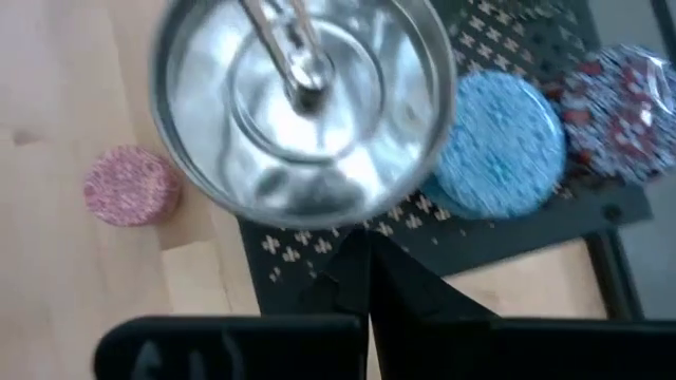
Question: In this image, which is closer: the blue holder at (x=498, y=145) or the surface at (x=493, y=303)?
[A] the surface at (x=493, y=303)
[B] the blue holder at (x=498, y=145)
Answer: B

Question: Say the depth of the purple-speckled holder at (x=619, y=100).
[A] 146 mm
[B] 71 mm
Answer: A

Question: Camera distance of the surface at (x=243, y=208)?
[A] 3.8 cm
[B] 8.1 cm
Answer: B

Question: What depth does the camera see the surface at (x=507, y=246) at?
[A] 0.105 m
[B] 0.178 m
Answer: B

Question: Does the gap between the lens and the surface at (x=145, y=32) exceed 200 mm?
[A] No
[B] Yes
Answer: B

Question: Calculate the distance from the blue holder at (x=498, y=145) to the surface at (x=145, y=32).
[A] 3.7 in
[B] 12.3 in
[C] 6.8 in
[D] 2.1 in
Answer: B

